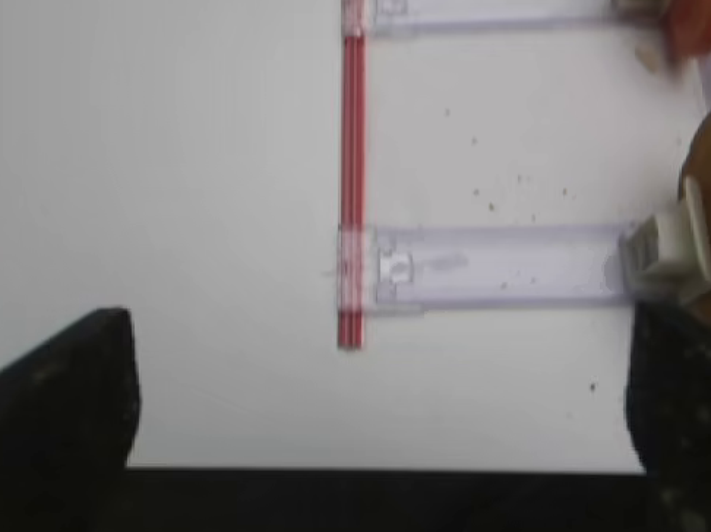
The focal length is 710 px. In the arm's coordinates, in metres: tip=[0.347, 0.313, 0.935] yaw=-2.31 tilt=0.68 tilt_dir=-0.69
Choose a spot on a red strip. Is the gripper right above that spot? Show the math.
Red strip: at (353, 70)
Going straight down, the gripper lands at: (396, 388)
Offset right in the image ≈ -0.019 m
Offset up in the image ≈ 0.149 m
Image right, in the arm's axes = (cos(yaw), sin(yaw)) = (cos(-2.31), sin(-2.31)) = (-0.674, -0.739)
Image up, in the arm's axes = (-sin(yaw), cos(yaw)) = (0.739, -0.674)
Move = offset right × image right + offset up × image up = -0.019 × (-0.674, -0.739) + 0.149 × (0.739, -0.674) = (0.123, -0.086) m
Goal = tip + move = (0.347, 0.313) + (0.123, -0.086) = (0.470, 0.227) m
Distance to move = √(0.123² + (-0.086)²) = 0.150 m
Lined up (within 0.02 m)? 0.150 ≥ 0.02, so no
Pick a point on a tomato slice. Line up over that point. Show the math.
Tomato slice: at (697, 12)
Going straight down, the gripper lands at: (396, 388)
Offset right in the image ≈ 0.126 m
Offset up in the image ≈ 0.147 m
Image right, in the arm's axes = (cos(yaw), sin(yaw)) = (cos(-2.31), sin(-2.31)) = (-0.674, -0.739)
Image up, in the arm's axes = (-sin(yaw), cos(yaw)) = (0.739, -0.674)
Move = offset right × image right + offset up × image up = 0.126 × (-0.674, -0.739) + 0.147 × (0.739, -0.674) = (0.024, -0.192) m
Goal = tip + move = (0.347, 0.313) + (0.024, -0.192) = (0.371, 0.121) m
Distance to move = √(0.024² + (-0.192)²) = 0.193 m
Lined up before the move (within 0.02 m)? 0.193 ≥ 0.02, so no
